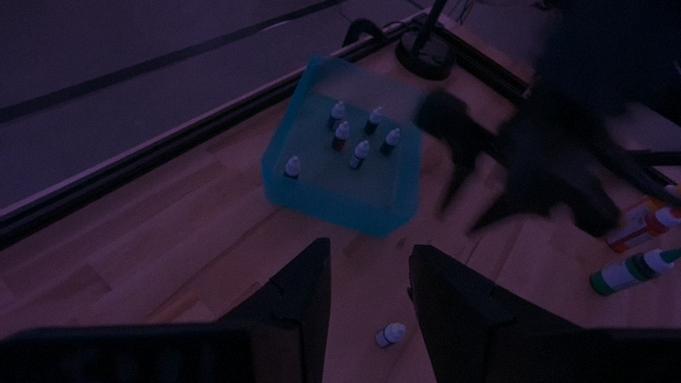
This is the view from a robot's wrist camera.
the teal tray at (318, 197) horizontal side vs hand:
Left
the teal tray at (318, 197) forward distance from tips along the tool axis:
10.0 inches
